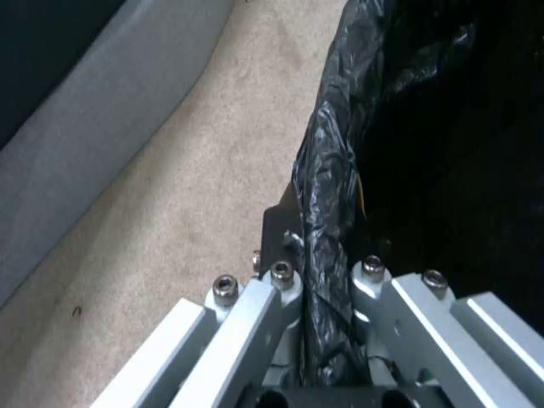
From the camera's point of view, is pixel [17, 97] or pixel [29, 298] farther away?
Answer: Pixel [29, 298].
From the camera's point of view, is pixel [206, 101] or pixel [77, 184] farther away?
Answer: Pixel [206, 101].
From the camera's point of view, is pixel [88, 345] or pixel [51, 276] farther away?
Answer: Pixel [51, 276].
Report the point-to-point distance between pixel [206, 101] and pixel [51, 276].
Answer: 0.403 m.
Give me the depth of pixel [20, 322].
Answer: 0.493 m.
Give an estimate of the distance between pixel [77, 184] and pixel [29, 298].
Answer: 0.184 m.
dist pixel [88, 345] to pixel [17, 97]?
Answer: 0.298 m.
